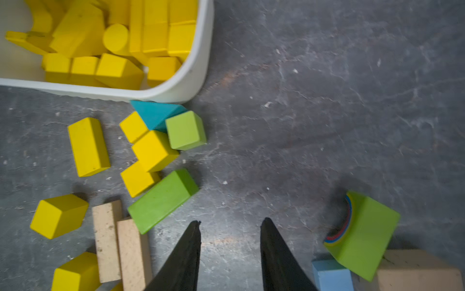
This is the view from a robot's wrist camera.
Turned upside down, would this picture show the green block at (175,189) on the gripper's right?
Yes
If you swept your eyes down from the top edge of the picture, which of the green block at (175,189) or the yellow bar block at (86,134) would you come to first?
The yellow bar block
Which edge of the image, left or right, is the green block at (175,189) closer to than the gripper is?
Left
